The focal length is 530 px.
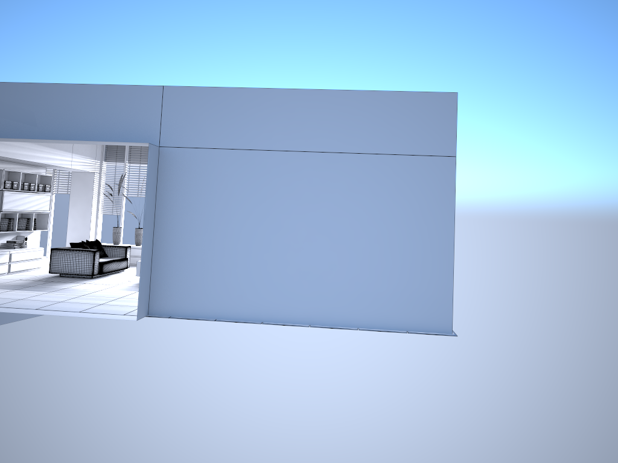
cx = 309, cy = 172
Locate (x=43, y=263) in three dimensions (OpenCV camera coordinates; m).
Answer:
(-6.21, 2.12, 12.43)

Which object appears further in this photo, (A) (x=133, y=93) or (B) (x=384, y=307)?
(A) (x=133, y=93)

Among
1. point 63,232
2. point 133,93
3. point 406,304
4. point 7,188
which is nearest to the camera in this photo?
point 406,304

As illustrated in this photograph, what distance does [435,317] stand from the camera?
6.64 metres

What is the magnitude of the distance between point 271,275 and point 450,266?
89.5 inches

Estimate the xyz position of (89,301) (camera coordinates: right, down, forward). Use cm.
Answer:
(-321, 188, 778)

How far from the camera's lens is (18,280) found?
31.2 ft

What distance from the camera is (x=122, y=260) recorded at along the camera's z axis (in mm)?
11113

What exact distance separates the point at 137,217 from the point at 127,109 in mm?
19139

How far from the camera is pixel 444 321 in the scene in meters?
6.62

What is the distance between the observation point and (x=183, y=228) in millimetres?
7007

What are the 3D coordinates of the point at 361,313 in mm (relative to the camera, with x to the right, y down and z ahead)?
(659, 1780, 6717)

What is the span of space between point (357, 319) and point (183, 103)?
3633mm

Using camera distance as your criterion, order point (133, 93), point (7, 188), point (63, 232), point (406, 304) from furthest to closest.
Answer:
point (63, 232) > point (7, 188) > point (133, 93) > point (406, 304)

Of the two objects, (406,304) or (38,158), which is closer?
(406,304)

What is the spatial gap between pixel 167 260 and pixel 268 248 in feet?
4.44

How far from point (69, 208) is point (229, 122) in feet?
26.7

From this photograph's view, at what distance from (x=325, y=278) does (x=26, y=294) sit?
186 inches

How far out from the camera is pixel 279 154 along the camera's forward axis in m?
6.98

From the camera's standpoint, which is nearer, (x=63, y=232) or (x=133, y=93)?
(x=133, y=93)

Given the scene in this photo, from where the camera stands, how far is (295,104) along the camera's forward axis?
7015 millimetres

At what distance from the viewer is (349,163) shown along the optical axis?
6.89 m

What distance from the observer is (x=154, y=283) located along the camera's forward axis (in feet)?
22.9
